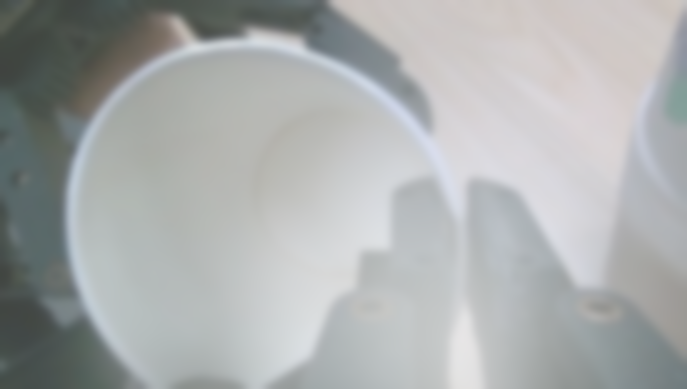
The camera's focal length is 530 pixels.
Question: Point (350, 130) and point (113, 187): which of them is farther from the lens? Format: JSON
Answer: {"estimate": "point (350, 130)"}

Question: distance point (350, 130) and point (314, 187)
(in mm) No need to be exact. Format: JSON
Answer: {"estimate_mm": 25}

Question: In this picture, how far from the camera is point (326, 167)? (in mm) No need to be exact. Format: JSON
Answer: {"estimate_mm": 143}

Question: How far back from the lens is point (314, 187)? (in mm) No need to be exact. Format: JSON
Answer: {"estimate_mm": 148}

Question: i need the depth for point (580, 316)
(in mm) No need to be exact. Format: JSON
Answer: {"estimate_mm": 63}

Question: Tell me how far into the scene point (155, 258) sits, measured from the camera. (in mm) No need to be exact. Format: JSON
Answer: {"estimate_mm": 111}

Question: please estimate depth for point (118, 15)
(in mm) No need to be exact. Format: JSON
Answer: {"estimate_mm": 139}

